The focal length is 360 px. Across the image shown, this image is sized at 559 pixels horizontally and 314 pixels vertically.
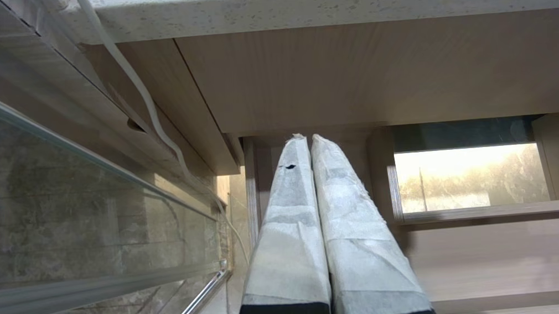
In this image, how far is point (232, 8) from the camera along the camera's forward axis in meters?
0.254

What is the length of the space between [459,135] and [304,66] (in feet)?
2.062

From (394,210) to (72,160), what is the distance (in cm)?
53.6

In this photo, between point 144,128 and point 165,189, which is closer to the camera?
point 144,128

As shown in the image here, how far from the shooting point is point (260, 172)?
78.9 centimetres

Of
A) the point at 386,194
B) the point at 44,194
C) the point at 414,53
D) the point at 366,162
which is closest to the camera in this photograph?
the point at 44,194

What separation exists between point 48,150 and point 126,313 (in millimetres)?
807

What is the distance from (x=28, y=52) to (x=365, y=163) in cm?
67.7

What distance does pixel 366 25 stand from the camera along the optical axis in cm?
32.0

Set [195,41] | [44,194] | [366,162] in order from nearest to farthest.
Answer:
[44,194] < [195,41] < [366,162]

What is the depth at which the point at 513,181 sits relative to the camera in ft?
2.729

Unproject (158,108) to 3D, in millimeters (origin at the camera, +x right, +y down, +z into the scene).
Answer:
(-152, -59, 448)

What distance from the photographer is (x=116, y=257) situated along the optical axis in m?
0.375

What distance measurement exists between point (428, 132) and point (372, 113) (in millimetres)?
386

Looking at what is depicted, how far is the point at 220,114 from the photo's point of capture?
0.500m

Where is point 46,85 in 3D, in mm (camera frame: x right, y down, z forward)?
(-178, -54, 274)

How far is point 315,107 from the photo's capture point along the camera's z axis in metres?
0.501

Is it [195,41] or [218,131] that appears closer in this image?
[195,41]

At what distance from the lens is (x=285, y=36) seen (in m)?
0.325

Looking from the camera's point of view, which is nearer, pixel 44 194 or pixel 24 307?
pixel 24 307

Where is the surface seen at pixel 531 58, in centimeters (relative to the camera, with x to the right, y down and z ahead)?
(28.2, -11.1, 40.8)

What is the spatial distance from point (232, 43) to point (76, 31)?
0.126 metres

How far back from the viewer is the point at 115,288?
35.8 cm
